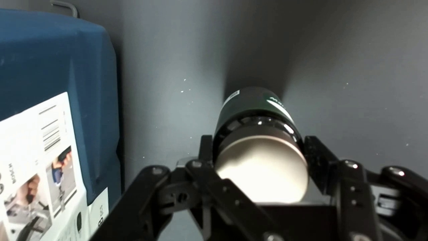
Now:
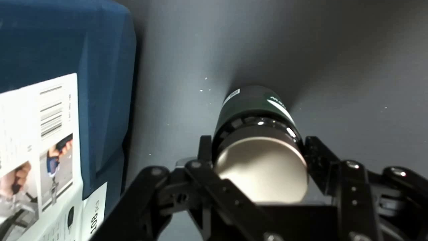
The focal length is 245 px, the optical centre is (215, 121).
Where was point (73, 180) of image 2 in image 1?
[77, 188]
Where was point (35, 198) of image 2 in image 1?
[47, 206]
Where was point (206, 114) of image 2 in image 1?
[190, 113]
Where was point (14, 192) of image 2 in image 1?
[29, 201]
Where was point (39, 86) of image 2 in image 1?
[37, 108]
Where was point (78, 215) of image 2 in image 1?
[86, 220]
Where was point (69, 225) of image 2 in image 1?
[78, 230]
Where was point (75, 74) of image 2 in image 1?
[65, 93]
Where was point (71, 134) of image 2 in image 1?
[69, 146]
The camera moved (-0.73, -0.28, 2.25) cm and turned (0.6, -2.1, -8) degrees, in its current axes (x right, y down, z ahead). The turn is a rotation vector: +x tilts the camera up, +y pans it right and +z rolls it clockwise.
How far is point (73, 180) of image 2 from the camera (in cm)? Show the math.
In image 1: (77, 188)
Lens distortion: small
Without the rotation = (77, 188) rotated by (-0.6, 2.1, 8) degrees = (80, 170)
Disparity in y = 170 - 180 = -10 px
Pixels from centre = 170 - 121 = 49 px
Depth = (focal length × move down - pixels from centre × move ahead) / disparity = (245 × (-0.28) - 49 × 2.25) / (-10) = (-68.6 - 110.25) / (-10) = -178.85 / (-10) = 17.9 cm
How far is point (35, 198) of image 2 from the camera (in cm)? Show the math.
In image 1: (47, 206)
Lens distortion: small
Without the rotation = (47, 206) rotated by (-0.6, 2.1, 8) degrees = (49, 184)
Disparity in x = 49 - 35 = 14 px
Pixels from centre = 49 - 215 = -166 px
Depth = (focal length × move right - pixels from centre × move ahead) / disparity = (245 × (-0.73) - (-166) × 2.25) / 14 = (-178.85 - (-373.5)) / 14 = 194.65 / 14 = 13.9 cm
